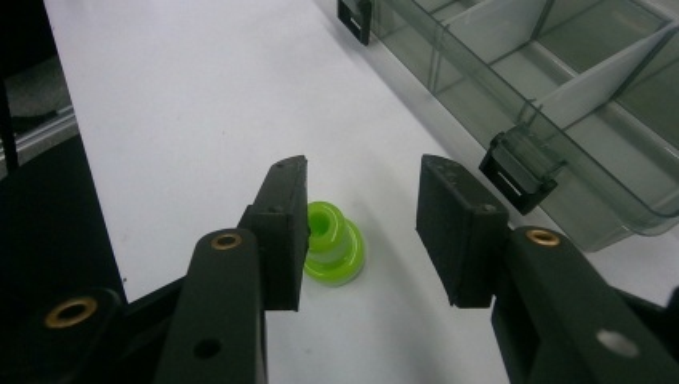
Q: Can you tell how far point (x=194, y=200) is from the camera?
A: 16cm
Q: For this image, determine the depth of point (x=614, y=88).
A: 15cm
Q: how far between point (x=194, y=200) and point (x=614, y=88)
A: 19cm
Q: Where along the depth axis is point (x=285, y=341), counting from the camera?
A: 13cm
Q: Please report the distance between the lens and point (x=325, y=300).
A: 14cm
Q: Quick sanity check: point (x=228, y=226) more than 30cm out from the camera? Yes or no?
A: no
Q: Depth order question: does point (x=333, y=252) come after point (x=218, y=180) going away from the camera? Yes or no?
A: no
